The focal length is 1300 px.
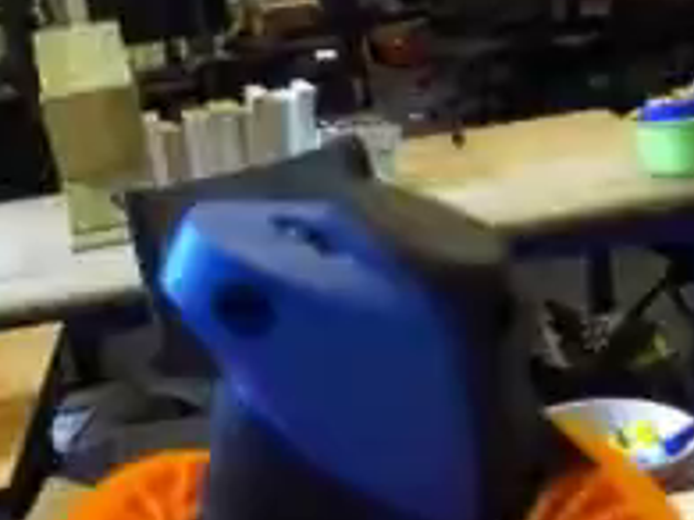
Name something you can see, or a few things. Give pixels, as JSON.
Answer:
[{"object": "screwdriver", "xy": [336, 400]}]

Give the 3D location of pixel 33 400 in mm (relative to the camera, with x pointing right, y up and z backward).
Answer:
(-404, -183, -1681)

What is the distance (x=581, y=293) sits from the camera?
10.434ft

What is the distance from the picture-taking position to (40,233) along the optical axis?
2644mm

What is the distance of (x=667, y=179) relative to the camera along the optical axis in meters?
2.388

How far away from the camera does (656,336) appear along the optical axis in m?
2.766

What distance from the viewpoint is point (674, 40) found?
15.475 ft

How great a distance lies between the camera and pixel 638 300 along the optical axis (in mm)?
2937

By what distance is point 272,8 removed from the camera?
5.045 meters

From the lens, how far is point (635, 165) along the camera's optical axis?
2.515m
